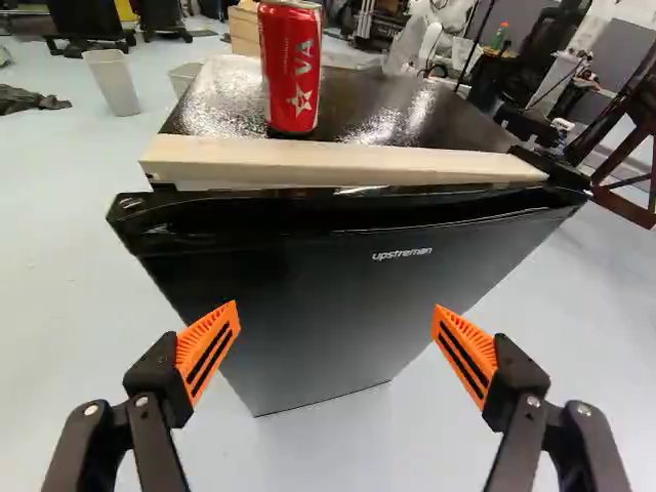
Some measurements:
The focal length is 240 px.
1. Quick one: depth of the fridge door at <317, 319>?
About 34cm from the camera.
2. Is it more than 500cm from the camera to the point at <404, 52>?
no
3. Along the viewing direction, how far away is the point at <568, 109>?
Looks like 210cm.
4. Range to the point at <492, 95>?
I'd say 230cm.
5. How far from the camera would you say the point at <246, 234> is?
Maybe 21cm.
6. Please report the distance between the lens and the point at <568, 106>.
Its depth is about 207cm.
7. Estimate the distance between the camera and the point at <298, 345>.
Roughly 40cm.
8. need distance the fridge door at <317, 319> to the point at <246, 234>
18cm
